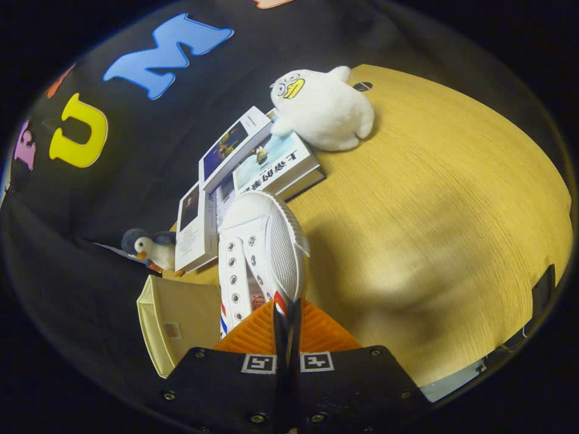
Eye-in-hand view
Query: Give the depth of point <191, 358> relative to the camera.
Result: Around 5.6cm
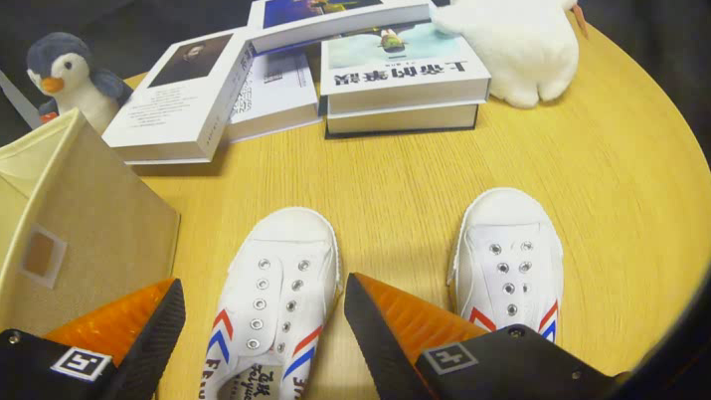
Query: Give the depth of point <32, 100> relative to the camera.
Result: Around 58.0cm
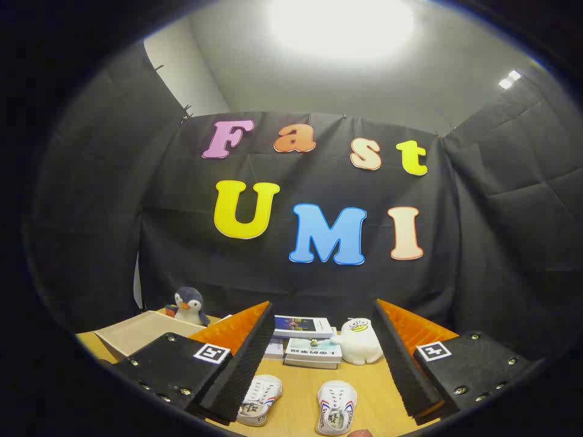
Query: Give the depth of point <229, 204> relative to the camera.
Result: Around 103.7cm
